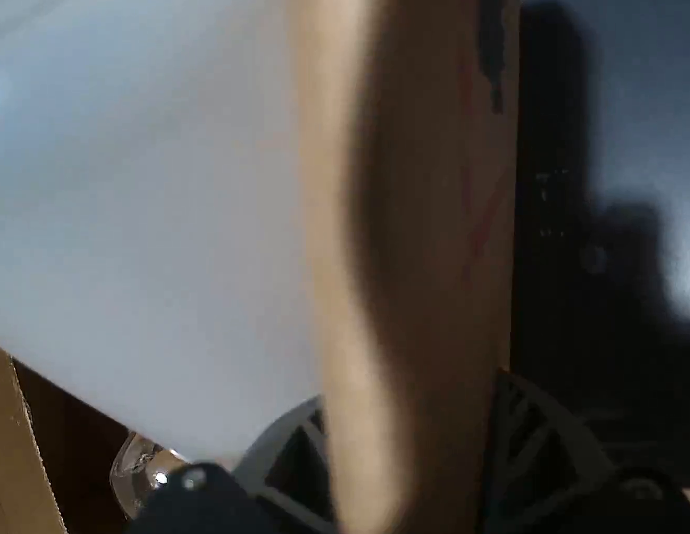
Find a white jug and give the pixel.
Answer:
(62, 154)

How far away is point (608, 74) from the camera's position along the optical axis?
24.9cm

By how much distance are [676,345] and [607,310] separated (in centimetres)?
3.9

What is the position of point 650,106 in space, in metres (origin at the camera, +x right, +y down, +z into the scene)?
(0.159, -0.085, 0.237)

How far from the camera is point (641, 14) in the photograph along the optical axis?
0.783 ft

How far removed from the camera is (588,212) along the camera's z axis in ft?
0.837

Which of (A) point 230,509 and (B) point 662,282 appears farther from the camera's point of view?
(B) point 662,282

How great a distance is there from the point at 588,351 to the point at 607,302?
0.093 feet

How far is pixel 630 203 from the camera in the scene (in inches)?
9.59

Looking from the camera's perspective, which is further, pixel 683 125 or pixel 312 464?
pixel 683 125

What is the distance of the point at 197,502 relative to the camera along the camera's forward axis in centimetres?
8.0

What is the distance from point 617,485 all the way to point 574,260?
20.6 centimetres

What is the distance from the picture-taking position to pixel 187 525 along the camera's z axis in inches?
2.96

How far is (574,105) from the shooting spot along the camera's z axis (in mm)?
259

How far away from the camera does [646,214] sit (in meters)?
0.239

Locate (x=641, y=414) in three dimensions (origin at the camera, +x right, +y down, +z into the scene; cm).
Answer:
(15.2, 7.9, 24.1)

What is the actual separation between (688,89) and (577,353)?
0.502ft
